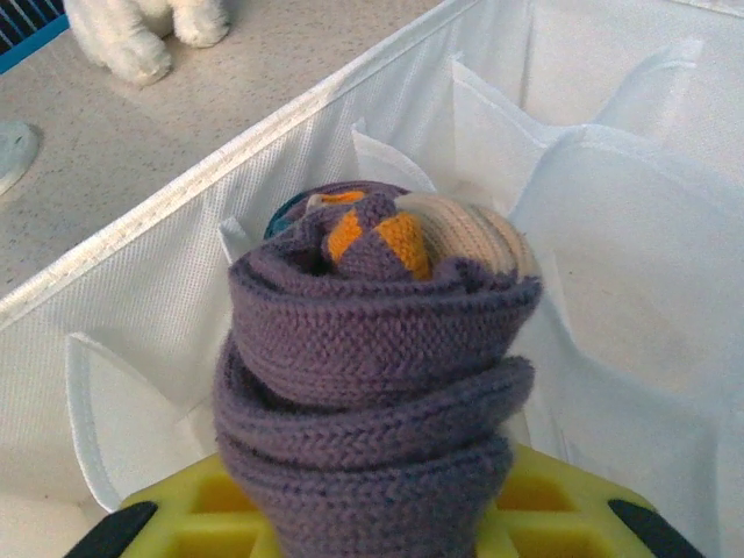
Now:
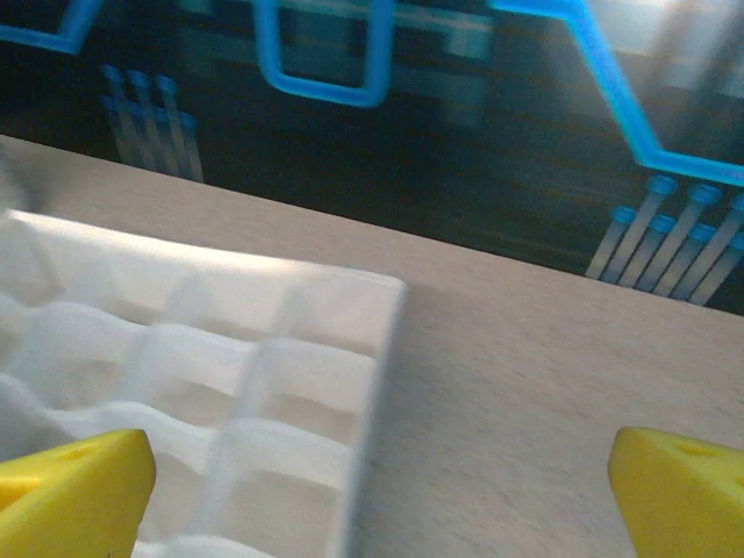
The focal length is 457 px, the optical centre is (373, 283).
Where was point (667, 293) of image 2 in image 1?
out of view
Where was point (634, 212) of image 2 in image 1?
out of view
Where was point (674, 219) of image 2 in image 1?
out of view
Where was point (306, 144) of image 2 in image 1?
out of view
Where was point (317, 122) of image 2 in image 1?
out of view
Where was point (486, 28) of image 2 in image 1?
out of view
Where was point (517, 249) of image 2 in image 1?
out of view
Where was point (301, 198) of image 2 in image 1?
out of view
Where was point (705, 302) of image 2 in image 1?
out of view
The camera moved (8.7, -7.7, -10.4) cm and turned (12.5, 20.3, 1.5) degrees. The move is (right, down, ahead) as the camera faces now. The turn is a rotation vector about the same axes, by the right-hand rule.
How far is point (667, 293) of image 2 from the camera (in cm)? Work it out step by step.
Match in image 1: out of view, so can't triangulate
Estimated depth ≈ 50.1 cm
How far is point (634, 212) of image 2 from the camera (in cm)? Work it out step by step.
Match in image 1: out of view, so can't triangulate
Estimated depth ≈ 45.5 cm
